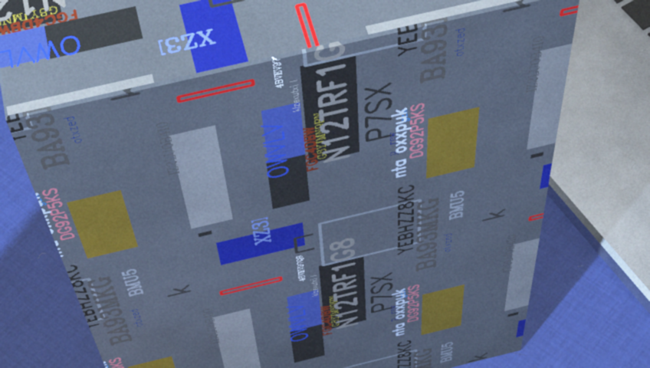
Operator: If I'm looking through this camera, how far away is the spot at (x=372, y=153), in cm? A rough figure will do.
Robot: 41 centimeters
Operator: If I'm looking through this camera, how far away is the spot at (x=473, y=126), in cm? A rough figure will do.
Robot: 42 centimeters
Operator: If I'm looking through this camera, how far away is the spot at (x=314, y=230), in cm? A rough figure will do.
Robot: 44 centimeters
Operator: If I'm looking through this camera, how far away is the spot at (x=441, y=40), in cm? A rough figure will do.
Robot: 38 centimeters
